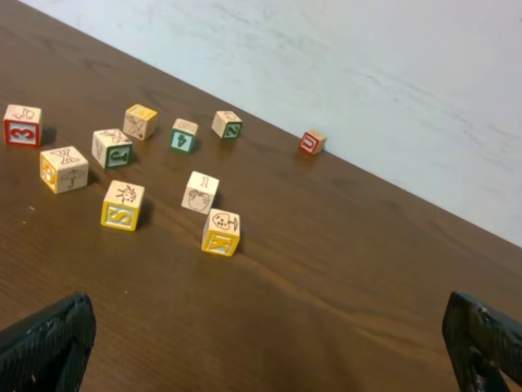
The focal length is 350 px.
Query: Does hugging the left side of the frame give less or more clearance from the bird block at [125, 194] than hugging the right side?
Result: less
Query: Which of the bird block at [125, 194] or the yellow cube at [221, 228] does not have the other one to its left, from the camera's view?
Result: the bird block
